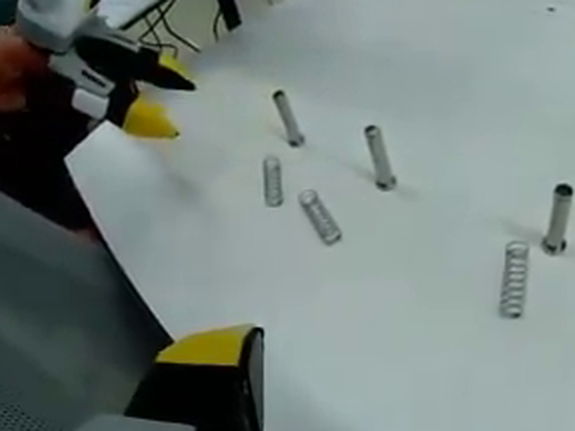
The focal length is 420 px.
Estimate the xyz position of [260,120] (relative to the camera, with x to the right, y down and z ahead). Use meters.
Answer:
(-0.033, -0.104, 0.470)

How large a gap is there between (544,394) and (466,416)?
0.151ft

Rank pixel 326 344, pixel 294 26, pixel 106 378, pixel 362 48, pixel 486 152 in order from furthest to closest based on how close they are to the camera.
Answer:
pixel 294 26
pixel 362 48
pixel 486 152
pixel 106 378
pixel 326 344

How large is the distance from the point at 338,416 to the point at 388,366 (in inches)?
1.74

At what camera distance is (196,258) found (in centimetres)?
36.3

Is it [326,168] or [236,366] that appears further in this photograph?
[326,168]

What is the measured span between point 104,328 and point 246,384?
1.002 feet

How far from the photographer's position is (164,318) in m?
0.334

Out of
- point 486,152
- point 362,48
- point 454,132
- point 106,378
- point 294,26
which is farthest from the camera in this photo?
point 294,26

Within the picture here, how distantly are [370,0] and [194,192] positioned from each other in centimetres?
43.7

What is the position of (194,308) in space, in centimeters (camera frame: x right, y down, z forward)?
(-7.7, 7.4, 32.9)

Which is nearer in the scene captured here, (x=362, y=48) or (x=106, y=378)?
(x=106, y=378)

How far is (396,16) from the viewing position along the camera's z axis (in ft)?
1.802

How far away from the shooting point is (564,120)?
0.311 metres

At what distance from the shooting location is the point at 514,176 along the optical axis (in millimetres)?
295

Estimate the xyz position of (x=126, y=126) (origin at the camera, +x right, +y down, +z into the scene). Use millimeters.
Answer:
(-142, -68, 341)

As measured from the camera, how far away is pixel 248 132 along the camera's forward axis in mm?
462

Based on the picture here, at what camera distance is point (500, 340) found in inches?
8.80

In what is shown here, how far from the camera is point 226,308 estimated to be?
0.319 m

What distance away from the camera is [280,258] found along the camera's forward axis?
1.085 ft

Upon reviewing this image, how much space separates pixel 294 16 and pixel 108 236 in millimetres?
471

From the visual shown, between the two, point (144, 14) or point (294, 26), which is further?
point (294, 26)

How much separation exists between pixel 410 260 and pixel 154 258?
232 millimetres
